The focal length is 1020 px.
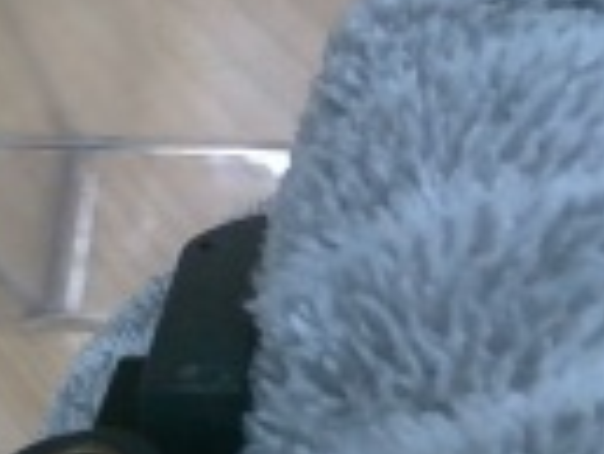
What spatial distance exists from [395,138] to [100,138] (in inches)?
6.13

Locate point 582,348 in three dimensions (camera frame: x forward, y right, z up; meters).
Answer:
(0.071, 0.020, -0.009)

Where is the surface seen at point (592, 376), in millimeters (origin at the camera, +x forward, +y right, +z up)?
(70, 20, -10)

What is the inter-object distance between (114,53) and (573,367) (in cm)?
18.2

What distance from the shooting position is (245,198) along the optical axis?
217 mm

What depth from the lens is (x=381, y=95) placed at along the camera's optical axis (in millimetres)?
81

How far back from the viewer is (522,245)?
2.87 inches

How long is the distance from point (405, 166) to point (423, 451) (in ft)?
0.071

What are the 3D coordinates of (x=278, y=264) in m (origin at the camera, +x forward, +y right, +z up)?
(0.081, -0.002, -0.003)

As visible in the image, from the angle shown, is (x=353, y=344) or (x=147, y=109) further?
(x=147, y=109)

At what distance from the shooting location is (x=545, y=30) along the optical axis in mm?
78

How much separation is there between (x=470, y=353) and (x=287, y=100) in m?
0.160

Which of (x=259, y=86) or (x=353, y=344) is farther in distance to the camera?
(x=259, y=86)

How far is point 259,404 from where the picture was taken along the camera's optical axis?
0.076 metres

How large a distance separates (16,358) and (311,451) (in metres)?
0.145

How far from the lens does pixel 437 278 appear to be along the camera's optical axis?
74 mm

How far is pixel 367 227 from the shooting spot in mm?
78

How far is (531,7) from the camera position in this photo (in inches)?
3.10

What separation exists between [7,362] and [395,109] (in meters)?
0.147

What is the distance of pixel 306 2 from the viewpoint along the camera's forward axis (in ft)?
0.777
